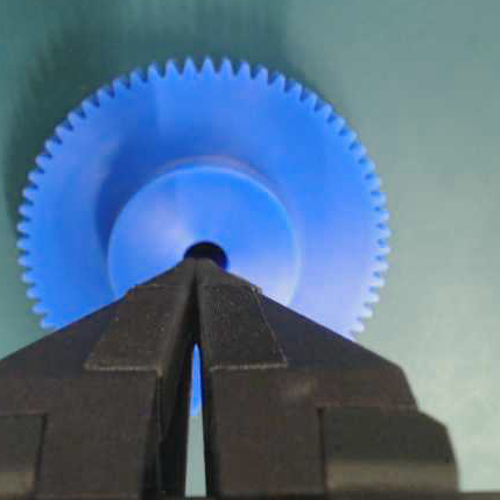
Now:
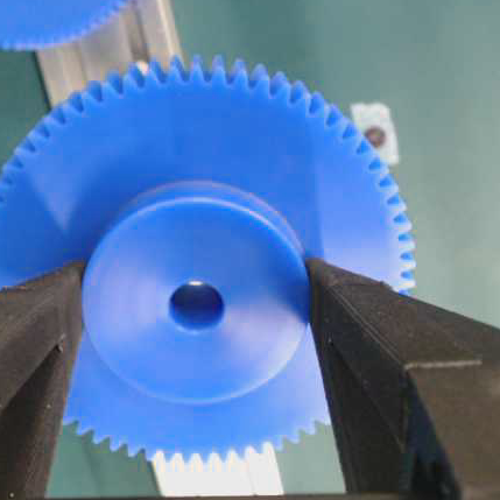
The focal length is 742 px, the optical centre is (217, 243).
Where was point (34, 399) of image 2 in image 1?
on the gripper
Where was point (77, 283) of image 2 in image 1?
moved
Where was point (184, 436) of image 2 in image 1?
out of view
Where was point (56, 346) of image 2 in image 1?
on the gripper
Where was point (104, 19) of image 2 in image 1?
out of view
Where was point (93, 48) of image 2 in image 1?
out of view
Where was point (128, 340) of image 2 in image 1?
out of view
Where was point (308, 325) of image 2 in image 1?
moved
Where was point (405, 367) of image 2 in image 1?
on the gripper
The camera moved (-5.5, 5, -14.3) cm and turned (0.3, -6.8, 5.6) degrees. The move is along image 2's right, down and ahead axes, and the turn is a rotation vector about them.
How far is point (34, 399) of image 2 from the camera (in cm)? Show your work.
Same point in image 1: it moves with the camera, so can't triangulate
Depth by eye: about 13.7 cm
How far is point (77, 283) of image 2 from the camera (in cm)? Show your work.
Same point in image 1: it moved, so can't triangulate
Depth by eye: about 15.9 cm
